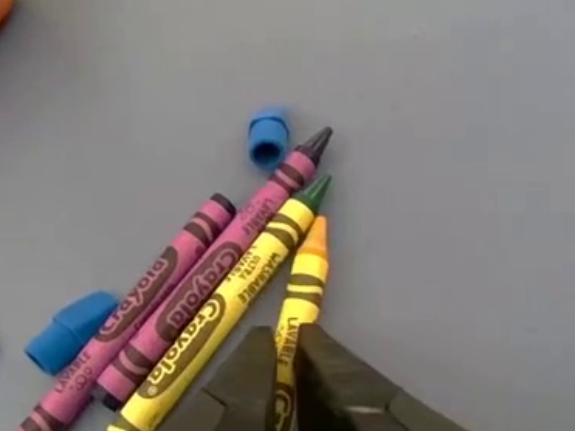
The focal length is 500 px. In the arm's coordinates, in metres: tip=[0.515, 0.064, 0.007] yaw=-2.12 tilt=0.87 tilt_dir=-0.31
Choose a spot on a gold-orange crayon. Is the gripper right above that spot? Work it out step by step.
Gold-orange crayon: pixel (306, 261)
Going straight down, the gripper lands at: (296, 362)
Offset right in the picture: about 0.004 m
Offset up in the picture: about 0.024 m
Picture right, in the arm's axes = (cos(yaw), sin(yaw)) = (cos(-2.12), sin(-2.12)) = (-0.522, -0.853)
Picture up, in the arm's axes = (-sin(yaw), cos(yaw)) = (0.853, -0.522)
Move = offset right * picture right + offset up * picture up = 0.004 * (-0.522, -0.853) + 0.024 * (0.853, -0.522) = (0.018, -0.016) m
Goal = tip + move = (0.515, 0.064) + (0.018, -0.016) = (0.533, 0.048) m
Distance to move = sqrt(0.018^2 + (-0.016)^2) = 0.024 m
Lined up (within 0.02 m)? 0.024 >= 0.02, so no
